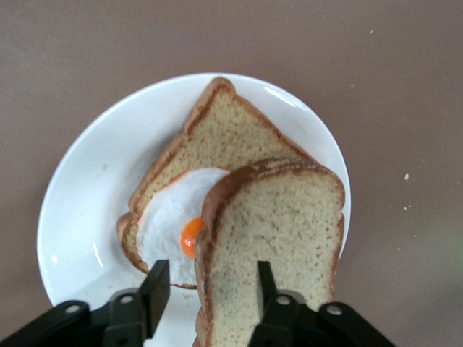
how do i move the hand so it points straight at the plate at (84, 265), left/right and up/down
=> 8cm to the left, 0cm up
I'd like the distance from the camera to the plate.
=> Roughly 18cm
